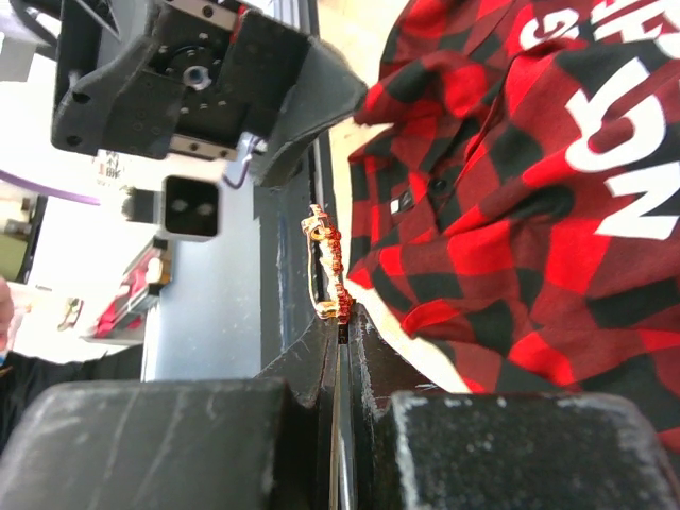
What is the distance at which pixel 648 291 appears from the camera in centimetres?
19.3

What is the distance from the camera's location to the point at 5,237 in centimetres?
202.4

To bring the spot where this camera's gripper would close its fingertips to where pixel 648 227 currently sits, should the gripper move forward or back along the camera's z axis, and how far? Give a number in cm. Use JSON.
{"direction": "forward", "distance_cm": 2.2}

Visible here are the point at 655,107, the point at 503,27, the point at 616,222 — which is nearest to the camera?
the point at 655,107

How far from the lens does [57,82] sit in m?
0.200

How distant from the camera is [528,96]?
22.2cm

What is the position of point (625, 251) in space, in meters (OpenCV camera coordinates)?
(0.119, -0.004, 0.178)

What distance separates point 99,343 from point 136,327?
150 millimetres

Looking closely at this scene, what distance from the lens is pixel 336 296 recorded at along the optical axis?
0.402 feet

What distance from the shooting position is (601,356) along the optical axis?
0.213 metres

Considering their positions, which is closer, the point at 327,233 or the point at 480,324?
the point at 327,233

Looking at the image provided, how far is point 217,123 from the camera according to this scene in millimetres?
270

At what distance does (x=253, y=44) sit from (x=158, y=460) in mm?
246

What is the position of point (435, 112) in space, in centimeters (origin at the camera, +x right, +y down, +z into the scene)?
(7.4, -12.8, 35.6)

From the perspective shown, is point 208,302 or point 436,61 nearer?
point 436,61

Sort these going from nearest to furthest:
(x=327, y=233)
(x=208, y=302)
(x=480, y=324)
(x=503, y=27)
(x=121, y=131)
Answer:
(x=327, y=233) < (x=121, y=131) < (x=480, y=324) < (x=503, y=27) < (x=208, y=302)

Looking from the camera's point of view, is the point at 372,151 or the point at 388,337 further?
the point at 372,151

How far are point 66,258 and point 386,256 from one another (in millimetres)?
1972

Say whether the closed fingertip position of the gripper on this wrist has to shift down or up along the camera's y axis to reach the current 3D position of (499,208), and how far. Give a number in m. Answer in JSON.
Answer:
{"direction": "up", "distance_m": 0.048}

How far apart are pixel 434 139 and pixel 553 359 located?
0.205 meters

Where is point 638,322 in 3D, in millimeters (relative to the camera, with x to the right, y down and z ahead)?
(141, 30, 201)

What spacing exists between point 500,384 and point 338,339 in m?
0.188

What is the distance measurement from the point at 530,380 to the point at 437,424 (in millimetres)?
239

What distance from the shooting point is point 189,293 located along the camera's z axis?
0.738 metres

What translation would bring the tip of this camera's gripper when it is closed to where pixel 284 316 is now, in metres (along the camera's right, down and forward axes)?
(-0.074, 0.046, 0.340)

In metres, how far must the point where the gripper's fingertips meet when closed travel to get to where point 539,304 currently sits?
0.129

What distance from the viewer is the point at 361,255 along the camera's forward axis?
394 millimetres
